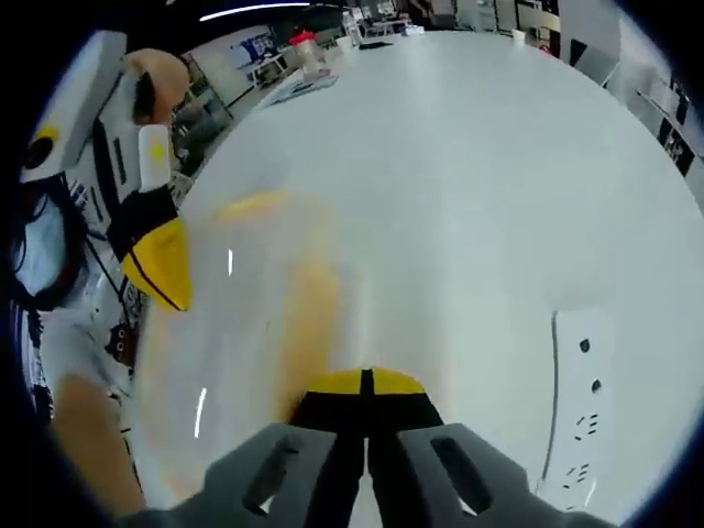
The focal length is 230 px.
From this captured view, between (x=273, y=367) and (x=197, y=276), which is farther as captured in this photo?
(x=197, y=276)

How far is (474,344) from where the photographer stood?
0.419 feet

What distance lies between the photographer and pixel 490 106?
0.784 ft

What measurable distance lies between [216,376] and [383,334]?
0.158 meters

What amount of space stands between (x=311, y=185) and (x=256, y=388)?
207mm

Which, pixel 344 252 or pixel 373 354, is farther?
pixel 344 252

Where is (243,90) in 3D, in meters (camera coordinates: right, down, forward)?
(-2.648, -3.923, 3.500)

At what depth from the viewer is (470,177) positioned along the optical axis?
7.35 inches

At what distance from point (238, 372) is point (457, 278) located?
0.187m

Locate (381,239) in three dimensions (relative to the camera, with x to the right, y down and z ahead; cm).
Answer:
(1.4, -2.2, 18.1)

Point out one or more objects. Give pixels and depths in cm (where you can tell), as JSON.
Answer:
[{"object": "box", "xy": [237, 341], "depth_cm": 17.4}, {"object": "table", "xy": [472, 177], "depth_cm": 18.6}, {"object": "white power strip", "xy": [578, 407]}]

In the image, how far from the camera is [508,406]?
4.04 inches

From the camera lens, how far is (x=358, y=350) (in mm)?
147

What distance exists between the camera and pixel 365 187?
0.700ft

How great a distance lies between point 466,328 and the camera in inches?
5.27

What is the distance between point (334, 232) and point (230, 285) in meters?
0.120

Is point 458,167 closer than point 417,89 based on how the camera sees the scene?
Yes

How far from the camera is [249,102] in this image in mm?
3158
